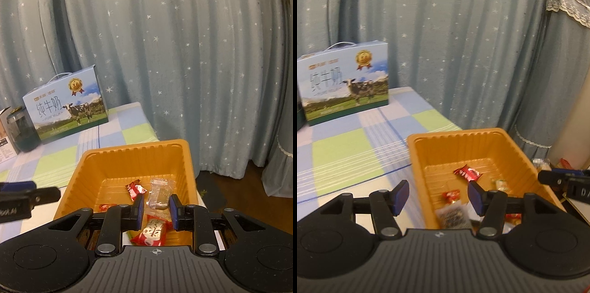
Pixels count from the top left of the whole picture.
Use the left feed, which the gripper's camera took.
Camera-to-blue milk carton box near (67, 110) range?
=> 54.2 centimeters
Can you estimate how far the blue milk carton box near (67, 110) is from the orange plastic tray near (134, 154)?
=> 35.1 centimeters
Is the orange plastic tray near (134, 154) less than 19 centimeters from the camera? Answer yes or no.
=> no
So how far away from us is point (154, 62) in this picture?
=> 71.2 centimeters
In terms of distance from the camera, by what margin does point (235, 187) exceed point (83, 112)?
=> 58.2 centimeters
Length of the straight line joining point (270, 109) and point (235, 187)?
=> 62.8 centimeters
What's the depth to point (144, 124)?
=> 53.2 centimeters
depth from camera for point (270, 109)
=> 91.7 centimeters
